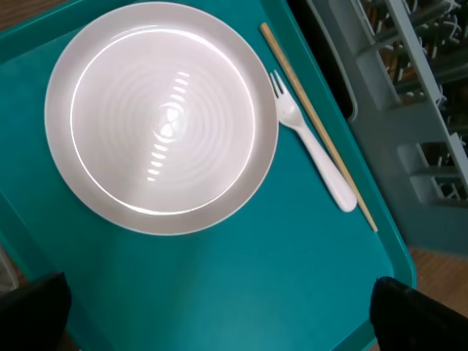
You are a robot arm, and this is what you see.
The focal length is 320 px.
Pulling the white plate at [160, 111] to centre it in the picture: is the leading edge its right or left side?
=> right
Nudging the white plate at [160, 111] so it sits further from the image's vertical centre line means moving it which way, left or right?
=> left
